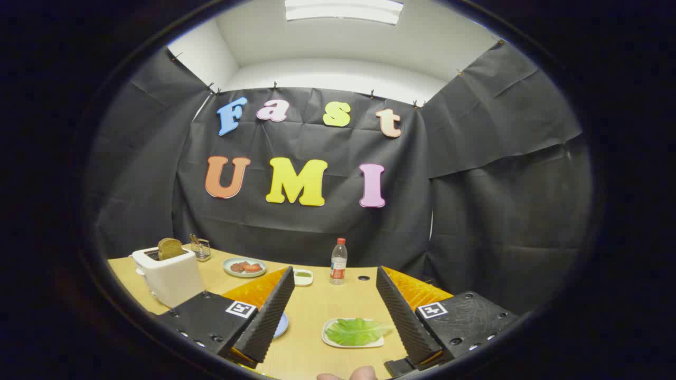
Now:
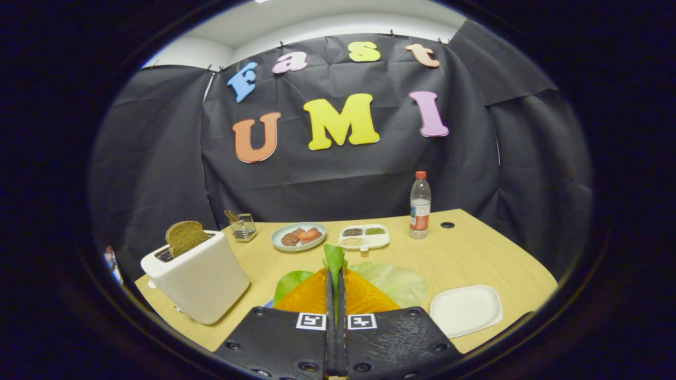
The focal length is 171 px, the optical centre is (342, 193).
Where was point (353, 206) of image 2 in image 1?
[291, 253]
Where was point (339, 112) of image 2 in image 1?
[297, 173]
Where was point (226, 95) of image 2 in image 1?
[212, 123]
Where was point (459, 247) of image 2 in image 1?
[364, 295]
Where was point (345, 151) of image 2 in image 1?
[294, 208]
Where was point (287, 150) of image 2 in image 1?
[248, 195]
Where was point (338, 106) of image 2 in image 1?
[297, 168]
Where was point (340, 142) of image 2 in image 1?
[291, 200]
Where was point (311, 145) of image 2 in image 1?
[268, 197]
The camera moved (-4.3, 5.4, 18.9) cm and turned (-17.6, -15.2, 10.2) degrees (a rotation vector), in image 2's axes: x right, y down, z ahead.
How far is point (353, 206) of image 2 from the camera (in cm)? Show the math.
In image 1: (291, 253)
Lens distortion: too large to triangulate
Depth ≈ 82.8 cm
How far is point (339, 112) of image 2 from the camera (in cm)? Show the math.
In image 1: (297, 173)
Lens distortion: too large to triangulate
Depth ≈ 76.0 cm
